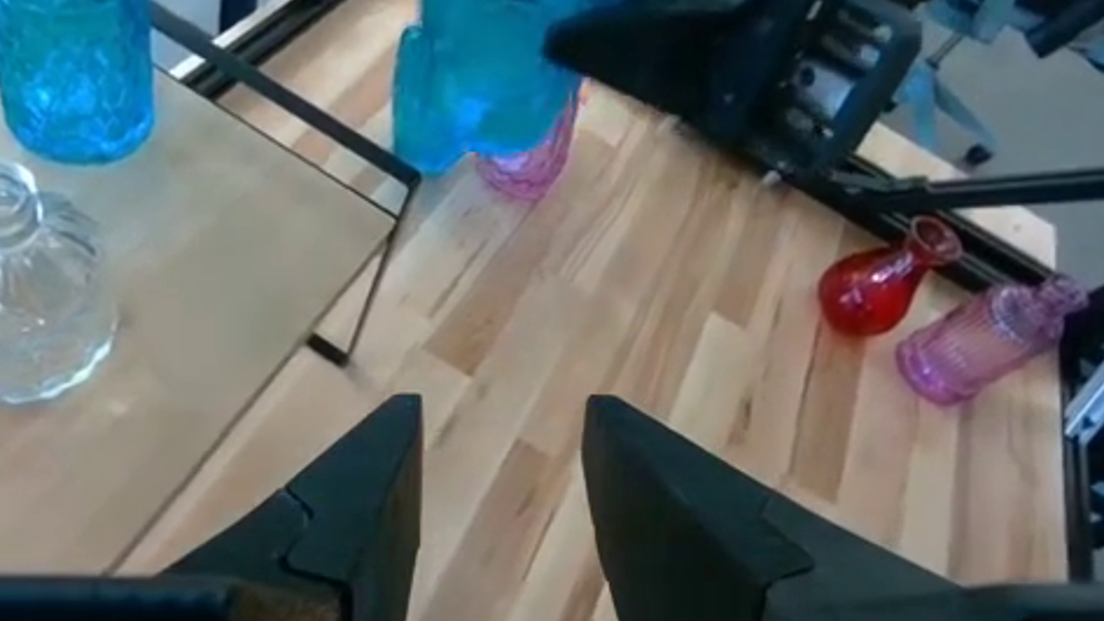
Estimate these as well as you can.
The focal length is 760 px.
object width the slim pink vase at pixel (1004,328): 6.0 centimeters
